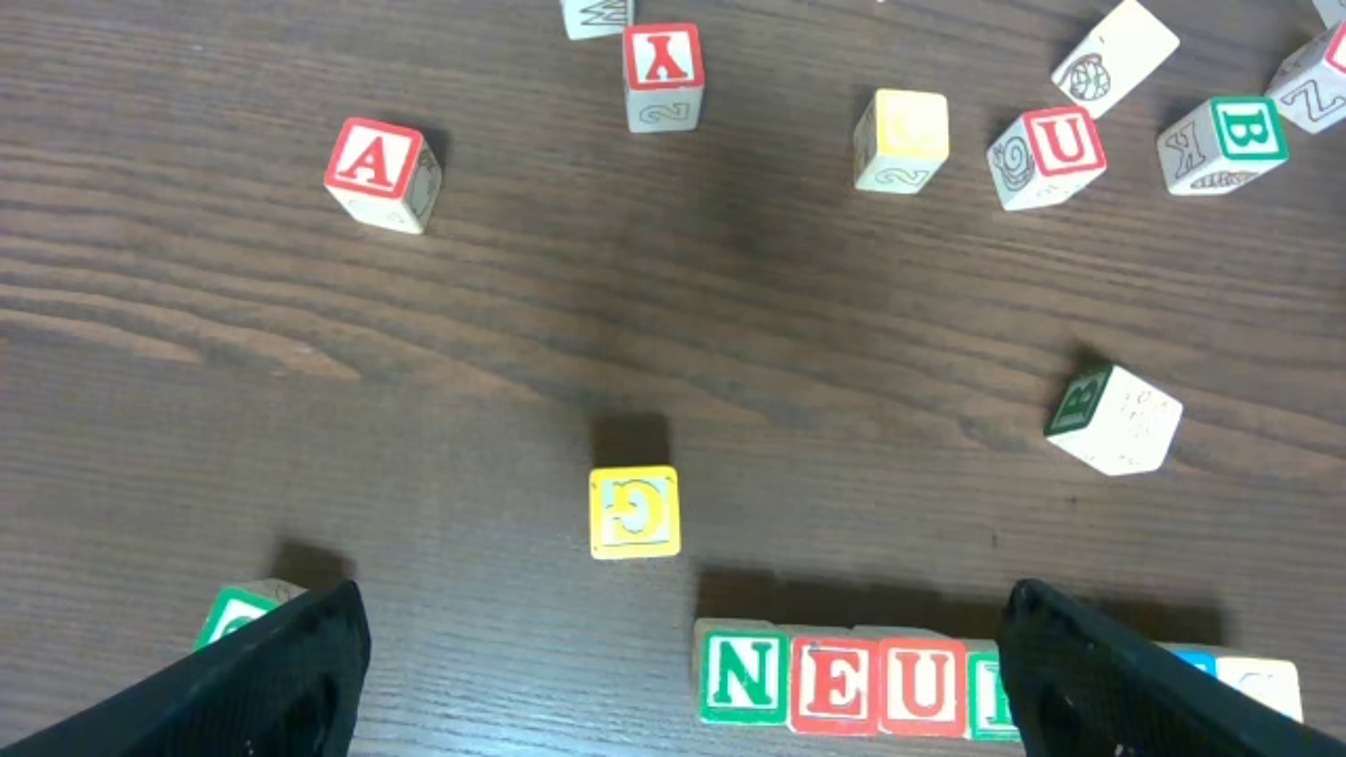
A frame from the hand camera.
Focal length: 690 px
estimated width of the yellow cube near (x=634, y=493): 0.029 m
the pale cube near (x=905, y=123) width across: 0.037 m
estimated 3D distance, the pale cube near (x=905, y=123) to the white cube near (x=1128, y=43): 0.113 m
